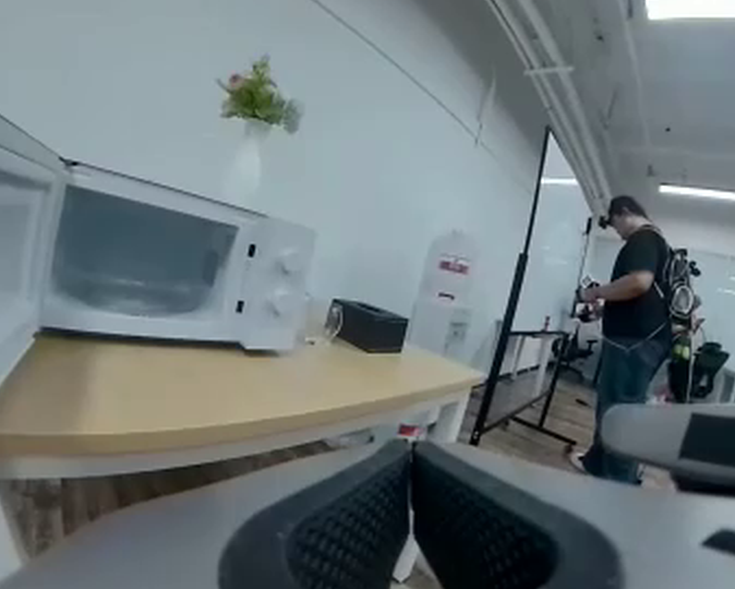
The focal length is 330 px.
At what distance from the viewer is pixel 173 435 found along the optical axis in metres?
0.321

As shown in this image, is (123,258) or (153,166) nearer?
(123,258)

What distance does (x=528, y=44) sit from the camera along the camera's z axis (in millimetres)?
1853

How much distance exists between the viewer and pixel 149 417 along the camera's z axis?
32.3 centimetres

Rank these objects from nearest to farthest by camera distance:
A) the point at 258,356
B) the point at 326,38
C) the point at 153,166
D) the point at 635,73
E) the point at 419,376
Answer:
1. the point at 258,356
2. the point at 419,376
3. the point at 153,166
4. the point at 326,38
5. the point at 635,73

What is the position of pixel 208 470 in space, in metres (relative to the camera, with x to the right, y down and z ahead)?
(-0.690, 0.748, 1.277)

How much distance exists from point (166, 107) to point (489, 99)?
243.9 centimetres

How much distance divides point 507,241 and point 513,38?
1846 millimetres

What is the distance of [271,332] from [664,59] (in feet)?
14.107

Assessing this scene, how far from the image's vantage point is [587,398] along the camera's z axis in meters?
3.430

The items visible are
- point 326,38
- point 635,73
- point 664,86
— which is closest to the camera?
point 326,38

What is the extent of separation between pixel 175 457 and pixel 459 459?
37.4cm

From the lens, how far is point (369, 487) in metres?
0.083

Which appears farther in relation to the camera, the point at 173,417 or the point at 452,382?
the point at 452,382

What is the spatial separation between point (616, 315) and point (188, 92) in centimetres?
223.7

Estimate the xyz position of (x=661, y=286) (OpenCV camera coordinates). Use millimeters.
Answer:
(1519, -25, 1322)

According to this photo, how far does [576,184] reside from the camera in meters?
1.605

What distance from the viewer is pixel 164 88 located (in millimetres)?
1009

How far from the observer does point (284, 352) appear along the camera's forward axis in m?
0.675

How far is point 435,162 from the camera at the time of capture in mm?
2111

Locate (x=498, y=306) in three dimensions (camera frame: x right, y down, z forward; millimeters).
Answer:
(1337, 131, 3206)

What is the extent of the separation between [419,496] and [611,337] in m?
1.907

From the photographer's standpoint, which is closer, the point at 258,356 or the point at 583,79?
the point at 258,356
